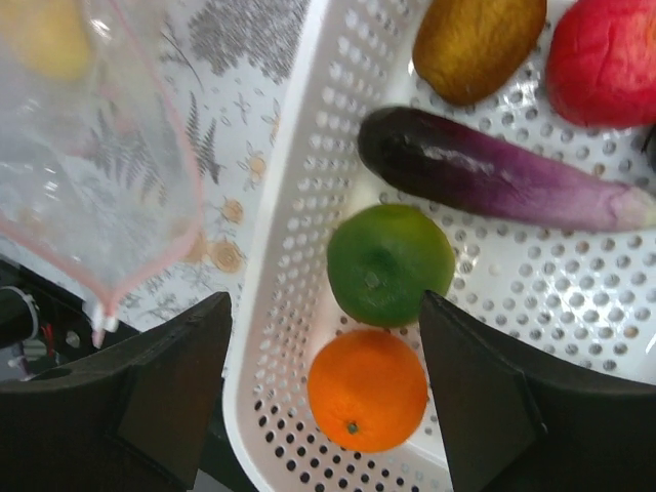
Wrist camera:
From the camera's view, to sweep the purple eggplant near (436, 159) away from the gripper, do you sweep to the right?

Yes.

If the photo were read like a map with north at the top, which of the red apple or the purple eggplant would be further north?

The red apple.

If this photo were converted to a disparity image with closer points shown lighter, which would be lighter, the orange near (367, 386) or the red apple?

The red apple.

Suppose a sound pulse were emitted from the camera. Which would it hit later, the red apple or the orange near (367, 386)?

The orange.

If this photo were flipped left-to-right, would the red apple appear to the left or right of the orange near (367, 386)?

Left.

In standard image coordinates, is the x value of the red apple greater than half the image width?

Yes.

